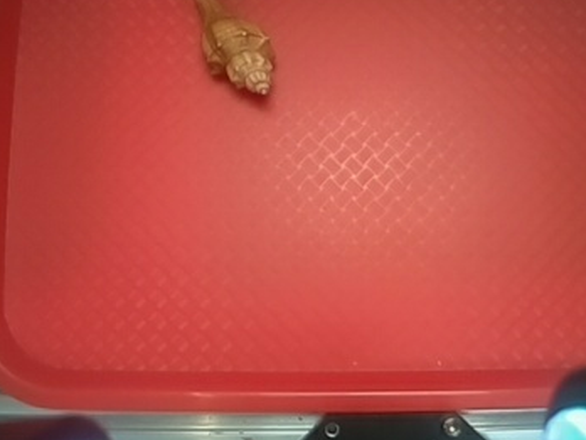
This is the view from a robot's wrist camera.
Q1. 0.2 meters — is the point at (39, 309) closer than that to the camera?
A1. no

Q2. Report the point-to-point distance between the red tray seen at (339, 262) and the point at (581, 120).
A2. 0.160 meters

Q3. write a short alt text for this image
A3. a spiral shell lying on a textured red tray, seen from above.

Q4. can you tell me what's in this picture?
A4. a brownish spiral seashell sits near the top edge of a red tray with a woven texture, with a bit of metal and black hardware showing below it.

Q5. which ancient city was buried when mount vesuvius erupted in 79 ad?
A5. pompeii was buried, along with nearby towns like herculaneum.

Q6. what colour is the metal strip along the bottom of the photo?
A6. silver grey

